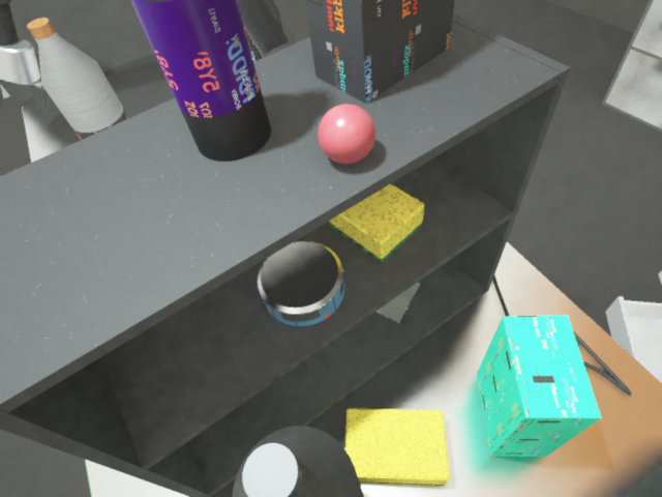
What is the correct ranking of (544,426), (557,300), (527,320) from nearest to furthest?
1. (544,426)
2. (527,320)
3. (557,300)

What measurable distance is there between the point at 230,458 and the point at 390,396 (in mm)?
211

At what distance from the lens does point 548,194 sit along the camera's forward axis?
1.880 m

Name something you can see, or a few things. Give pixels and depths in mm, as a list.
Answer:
- box (534, 387): 386 mm
- can (302, 284): 413 mm
- sponge (397, 445): 481 mm
- ball (347, 134): 278 mm

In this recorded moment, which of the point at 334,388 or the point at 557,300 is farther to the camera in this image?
the point at 557,300

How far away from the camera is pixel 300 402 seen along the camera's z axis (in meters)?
0.551

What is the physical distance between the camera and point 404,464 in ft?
1.539

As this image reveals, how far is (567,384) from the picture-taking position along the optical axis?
385mm

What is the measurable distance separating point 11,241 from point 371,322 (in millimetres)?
431

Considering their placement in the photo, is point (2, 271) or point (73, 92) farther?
point (73, 92)

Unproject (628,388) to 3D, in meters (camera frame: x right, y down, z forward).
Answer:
(0.363, 0.171, 0.524)

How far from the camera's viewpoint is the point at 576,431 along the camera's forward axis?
0.402m

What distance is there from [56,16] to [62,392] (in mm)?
1047

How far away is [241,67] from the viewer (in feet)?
0.916

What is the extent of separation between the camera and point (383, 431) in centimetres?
49.2

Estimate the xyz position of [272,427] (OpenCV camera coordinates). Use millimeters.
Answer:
(-73, 223, 536)

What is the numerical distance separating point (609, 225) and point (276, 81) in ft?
5.937

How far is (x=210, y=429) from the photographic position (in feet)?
1.780
